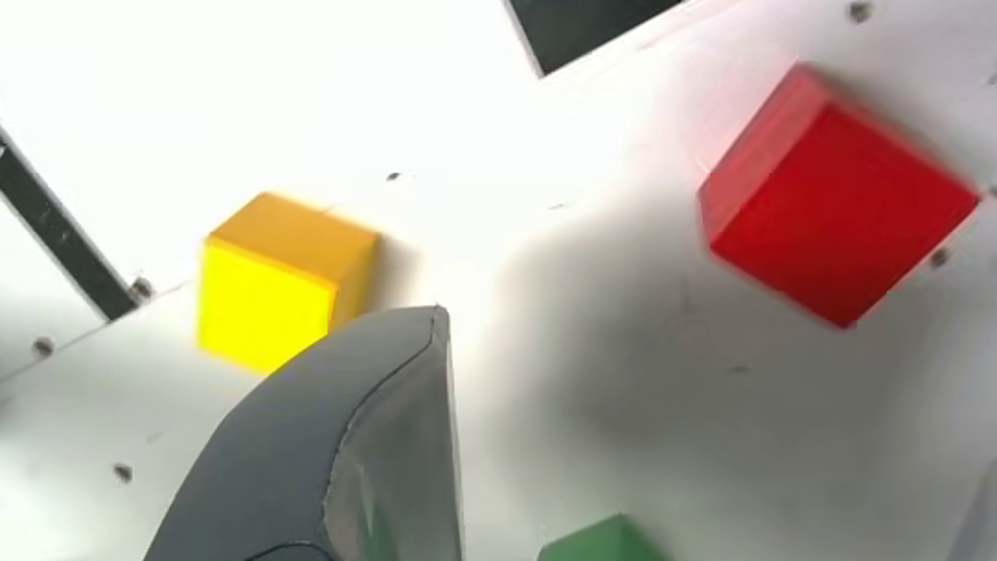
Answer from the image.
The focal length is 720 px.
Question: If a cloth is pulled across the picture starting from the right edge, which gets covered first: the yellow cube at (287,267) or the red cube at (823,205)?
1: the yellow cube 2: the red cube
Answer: 2: the red cube

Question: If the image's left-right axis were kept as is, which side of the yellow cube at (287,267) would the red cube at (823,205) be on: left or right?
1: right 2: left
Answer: 1: right

